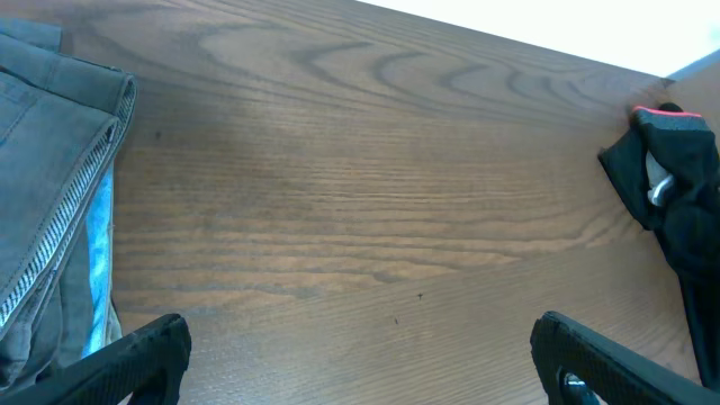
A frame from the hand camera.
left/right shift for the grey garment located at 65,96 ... Left 19 centimeters
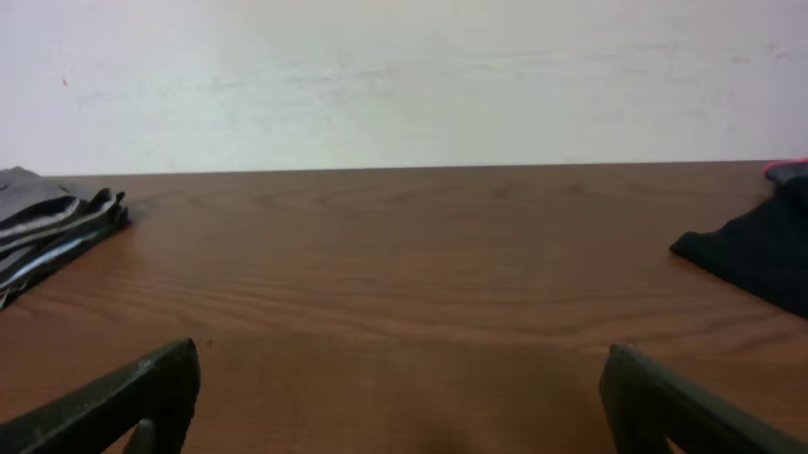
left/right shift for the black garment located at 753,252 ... Right 31 centimeters
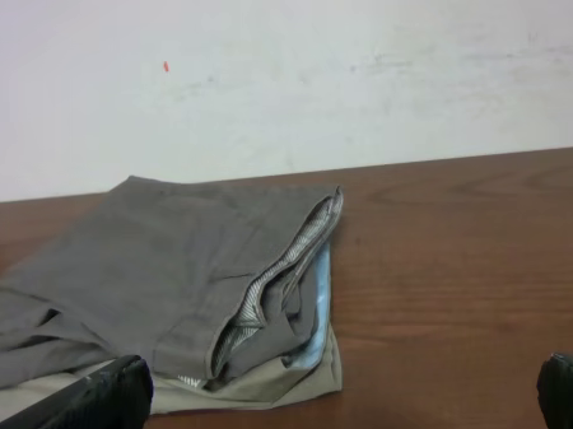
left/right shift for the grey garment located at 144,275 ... Left 15 centimeters
